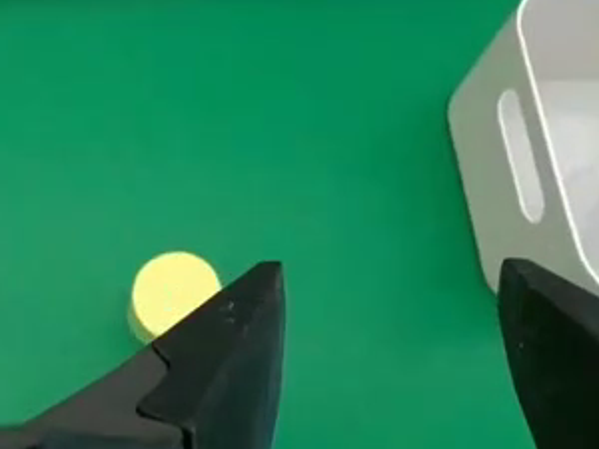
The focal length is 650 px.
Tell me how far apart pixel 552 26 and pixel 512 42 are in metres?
0.050

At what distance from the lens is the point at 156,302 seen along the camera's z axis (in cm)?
21.6

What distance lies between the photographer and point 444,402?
11.55 inches

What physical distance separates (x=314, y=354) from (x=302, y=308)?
0.066 feet

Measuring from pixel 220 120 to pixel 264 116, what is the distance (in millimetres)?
21

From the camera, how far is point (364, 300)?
0.296 metres

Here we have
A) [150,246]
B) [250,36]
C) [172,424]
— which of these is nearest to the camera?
[172,424]

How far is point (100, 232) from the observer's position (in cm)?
27.3

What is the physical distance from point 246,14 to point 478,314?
0.608 feet

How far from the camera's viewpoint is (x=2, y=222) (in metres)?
0.263

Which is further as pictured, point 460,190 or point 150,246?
point 460,190

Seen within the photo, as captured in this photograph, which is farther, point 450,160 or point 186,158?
point 450,160

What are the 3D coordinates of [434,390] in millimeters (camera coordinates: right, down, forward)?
(61, 74, 293)

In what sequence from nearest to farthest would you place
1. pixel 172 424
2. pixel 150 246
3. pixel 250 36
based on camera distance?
pixel 172 424
pixel 150 246
pixel 250 36

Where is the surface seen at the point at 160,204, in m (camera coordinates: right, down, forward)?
(-0.059, -0.009, 0.283)

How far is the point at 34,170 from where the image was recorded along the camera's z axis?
10.72 inches

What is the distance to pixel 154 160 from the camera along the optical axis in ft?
0.942

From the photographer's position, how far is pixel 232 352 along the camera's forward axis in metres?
0.072

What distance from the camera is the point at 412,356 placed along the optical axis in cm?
29.5

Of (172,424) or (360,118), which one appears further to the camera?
(360,118)

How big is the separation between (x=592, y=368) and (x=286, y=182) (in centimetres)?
23.3

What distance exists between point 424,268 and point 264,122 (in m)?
0.103

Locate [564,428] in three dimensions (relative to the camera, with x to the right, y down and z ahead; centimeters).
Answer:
(3.4, 2.6, 8.2)
